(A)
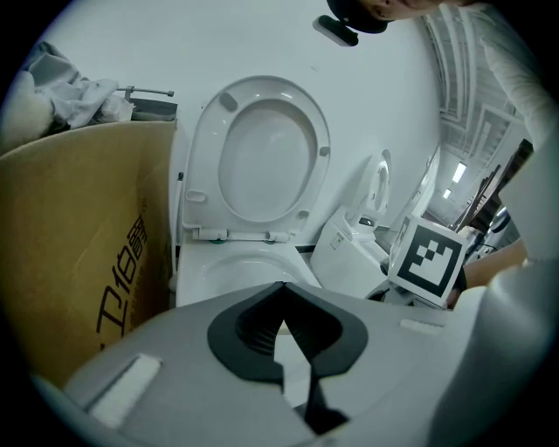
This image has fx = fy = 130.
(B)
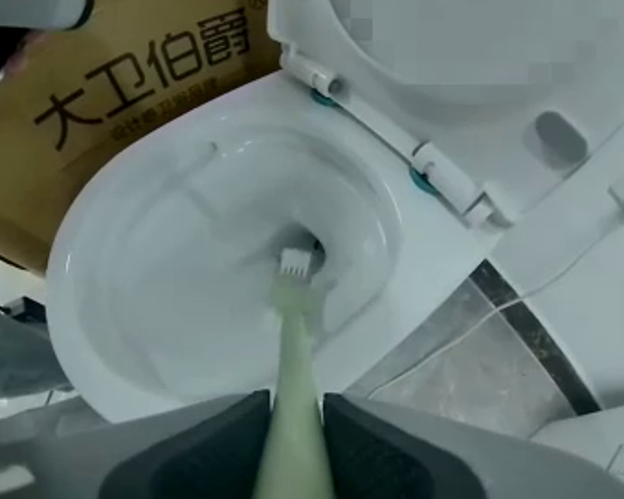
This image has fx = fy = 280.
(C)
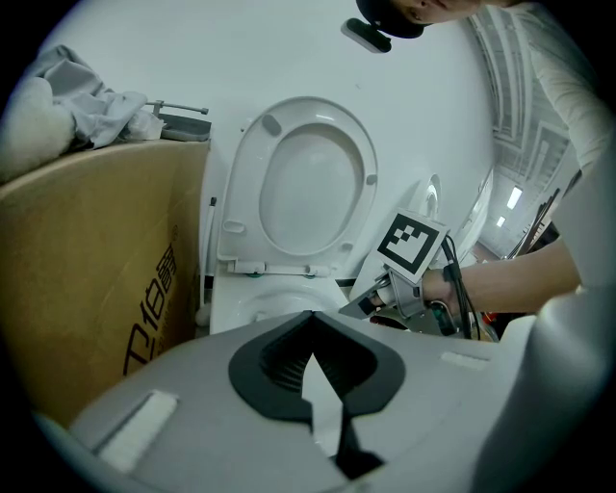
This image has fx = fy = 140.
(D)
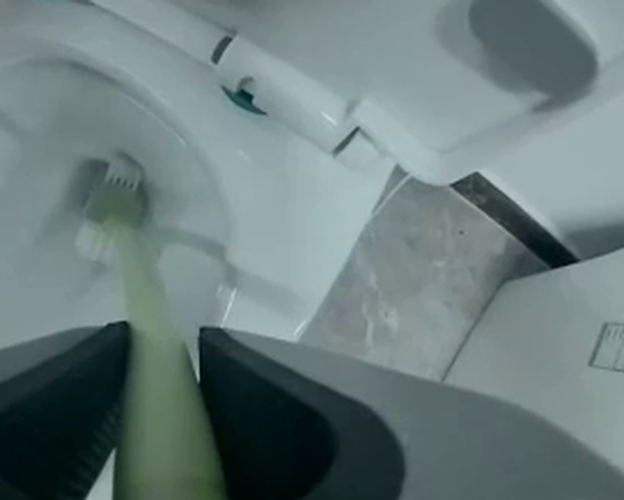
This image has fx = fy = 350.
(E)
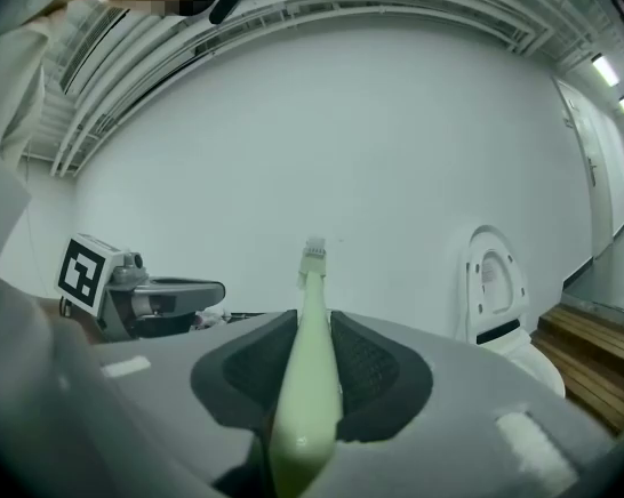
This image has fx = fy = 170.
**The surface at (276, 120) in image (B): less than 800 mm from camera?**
yes

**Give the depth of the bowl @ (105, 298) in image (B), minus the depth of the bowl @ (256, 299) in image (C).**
-88 mm

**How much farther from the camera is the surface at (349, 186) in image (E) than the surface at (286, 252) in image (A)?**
340 mm

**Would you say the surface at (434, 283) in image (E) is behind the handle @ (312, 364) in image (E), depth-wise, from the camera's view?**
yes

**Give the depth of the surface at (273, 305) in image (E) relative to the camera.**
around 892 mm

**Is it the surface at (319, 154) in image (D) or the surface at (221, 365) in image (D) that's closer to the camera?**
the surface at (221, 365) in image (D)

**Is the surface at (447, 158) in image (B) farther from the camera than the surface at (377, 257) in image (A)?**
no

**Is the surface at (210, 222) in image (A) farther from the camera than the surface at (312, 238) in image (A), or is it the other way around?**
the surface at (312, 238) in image (A)

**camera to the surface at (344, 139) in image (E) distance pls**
around 743 mm

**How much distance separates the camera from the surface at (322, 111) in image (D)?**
around 158 mm

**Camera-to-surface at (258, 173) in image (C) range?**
around 237 mm

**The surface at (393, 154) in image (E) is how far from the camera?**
around 718 mm

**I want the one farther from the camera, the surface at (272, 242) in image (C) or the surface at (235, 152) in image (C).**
the surface at (272, 242) in image (C)

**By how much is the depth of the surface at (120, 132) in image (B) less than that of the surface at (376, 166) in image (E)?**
380 mm

